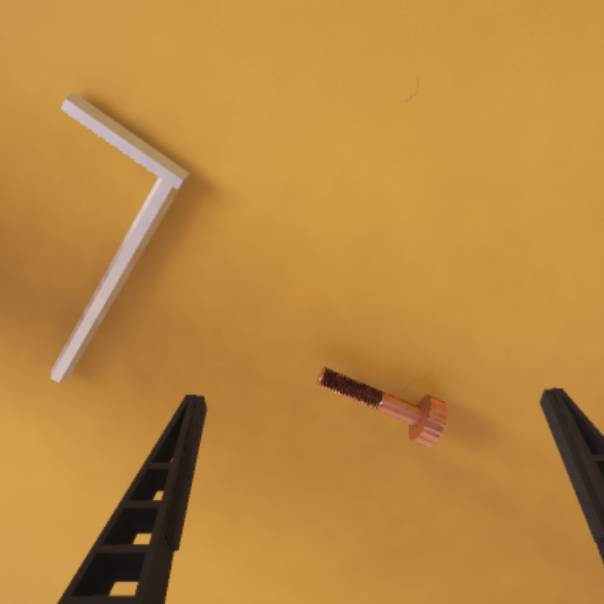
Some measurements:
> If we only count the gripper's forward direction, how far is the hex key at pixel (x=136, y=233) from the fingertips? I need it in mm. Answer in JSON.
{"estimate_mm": 34}
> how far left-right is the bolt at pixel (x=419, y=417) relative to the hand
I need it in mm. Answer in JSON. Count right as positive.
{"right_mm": 15}
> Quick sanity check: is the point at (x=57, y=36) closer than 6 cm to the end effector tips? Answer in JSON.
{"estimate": false}
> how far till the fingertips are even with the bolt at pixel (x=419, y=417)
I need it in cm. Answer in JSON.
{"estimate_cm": 1.1}
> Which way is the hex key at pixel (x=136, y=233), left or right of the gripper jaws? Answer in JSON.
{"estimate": "left"}
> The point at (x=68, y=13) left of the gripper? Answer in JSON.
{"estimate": true}
